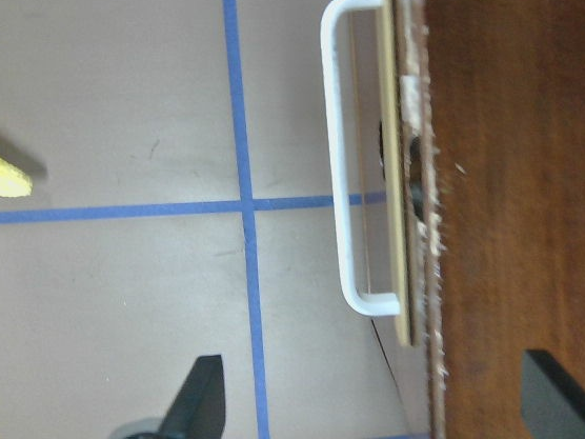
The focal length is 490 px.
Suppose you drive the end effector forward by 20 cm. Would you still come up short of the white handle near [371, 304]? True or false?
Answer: false
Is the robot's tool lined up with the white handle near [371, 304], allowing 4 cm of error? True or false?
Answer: true
